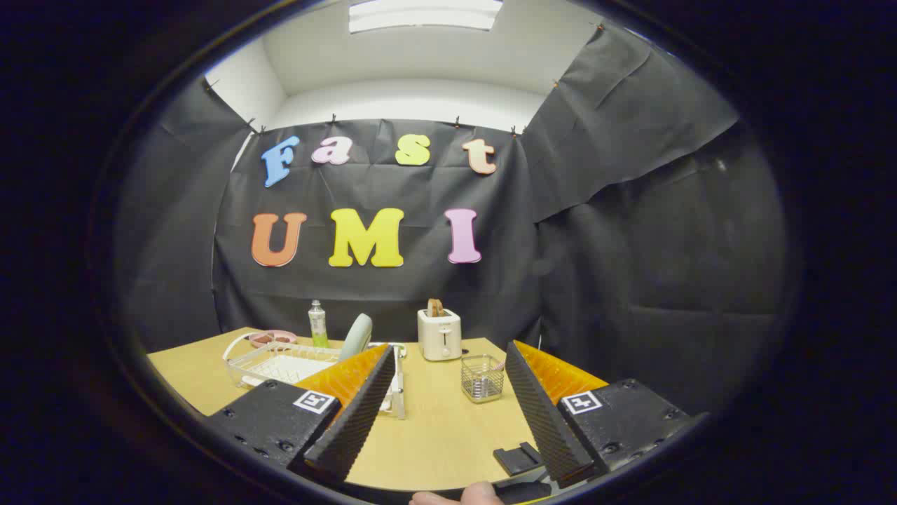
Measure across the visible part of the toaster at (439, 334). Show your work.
Physical size ~ 13.3 cm
Edge pixels: (418, 334), (461, 334)
Size in the image = 461 - 418 = 43 px
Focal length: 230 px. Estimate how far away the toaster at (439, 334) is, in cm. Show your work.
Depth = focal length * physical size / size in the image = 230 * 13.3 / 43 = 71.1 cm
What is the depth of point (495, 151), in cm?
119.7
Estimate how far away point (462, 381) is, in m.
0.437
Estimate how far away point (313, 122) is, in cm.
99.3
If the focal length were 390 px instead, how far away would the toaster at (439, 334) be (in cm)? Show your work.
Depth = focal length * physical size / size in the image = 390 * 13.3 / 43 = 120.6 cm
